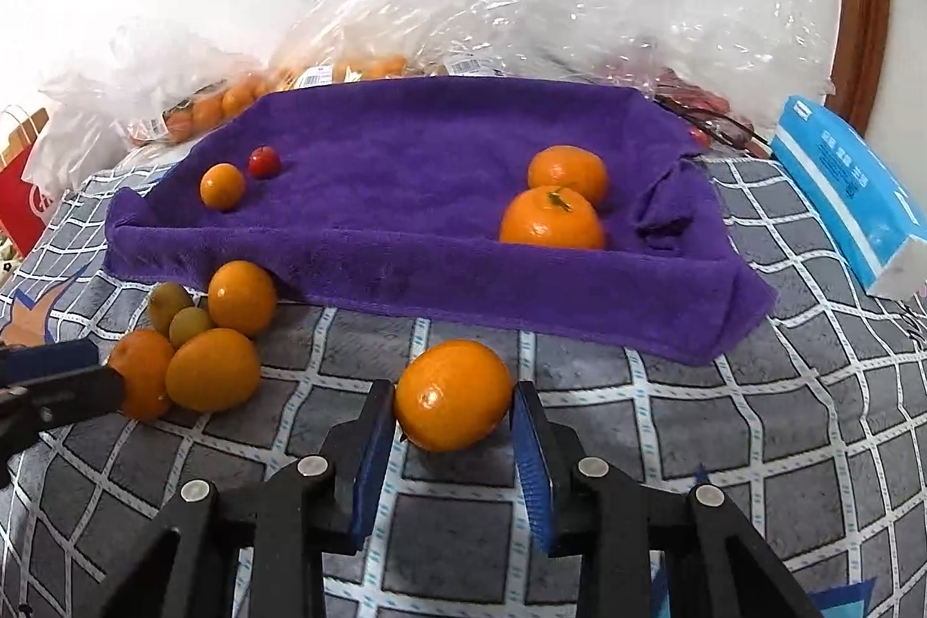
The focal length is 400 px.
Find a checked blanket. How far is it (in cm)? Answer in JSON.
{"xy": [767, 433], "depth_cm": 10.3}
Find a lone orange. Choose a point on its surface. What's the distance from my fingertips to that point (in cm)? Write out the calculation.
Where the fingertips would meet: at (456, 401), depth ~ 12.9 cm
Lone orange: at (453, 395), depth ~ 10.4 cm
Ahead = object depth - fingertip depth = 10.4 - 12.9 = -2.5 cm
Right of the fingertips ~ -0.1 cm
Down from the fingertips ~ -0.9 cm
Distance = sqrt(ahead**2 + right**2 + down**2) = sqrt((-2.5)**2 + (-0.1)**2 + (-0.9)**2) = 2.7 cm
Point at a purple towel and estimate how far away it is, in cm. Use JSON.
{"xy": [413, 215], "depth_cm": 20.7}
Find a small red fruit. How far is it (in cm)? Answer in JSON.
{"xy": [264, 161], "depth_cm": 24.6}
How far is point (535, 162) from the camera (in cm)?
19.6
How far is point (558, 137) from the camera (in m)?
0.264
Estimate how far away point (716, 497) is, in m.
0.061
